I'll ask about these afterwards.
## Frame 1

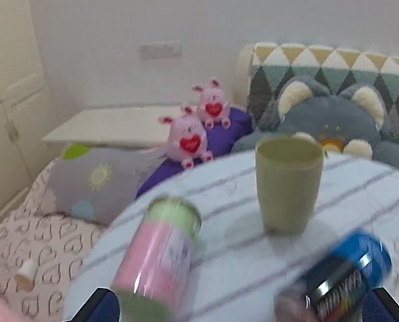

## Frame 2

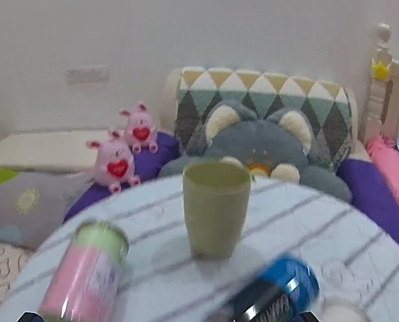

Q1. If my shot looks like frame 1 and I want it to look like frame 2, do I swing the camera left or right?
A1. Right

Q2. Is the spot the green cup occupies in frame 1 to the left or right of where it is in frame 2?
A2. Right

